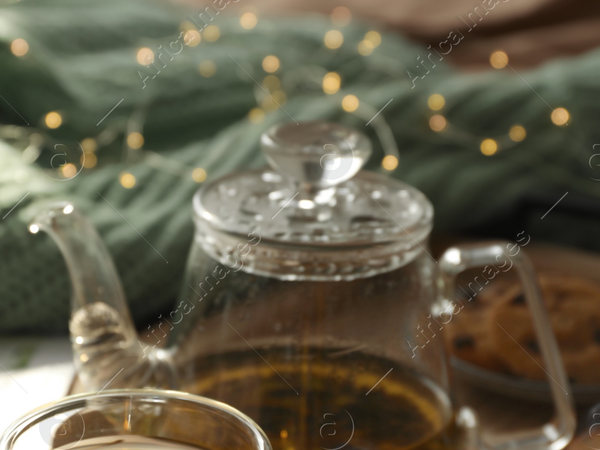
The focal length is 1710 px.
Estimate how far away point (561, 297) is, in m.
0.737
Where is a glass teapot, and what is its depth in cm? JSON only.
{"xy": [319, 335], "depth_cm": 60.2}
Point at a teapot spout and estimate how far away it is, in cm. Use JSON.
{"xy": [95, 303], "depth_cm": 64.6}
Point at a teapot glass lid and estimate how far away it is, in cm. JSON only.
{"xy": [315, 193], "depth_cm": 61.6}
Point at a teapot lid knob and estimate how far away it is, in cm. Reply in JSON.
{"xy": [316, 152], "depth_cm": 60.5}
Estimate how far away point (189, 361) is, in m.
0.636
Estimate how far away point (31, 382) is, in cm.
72.4
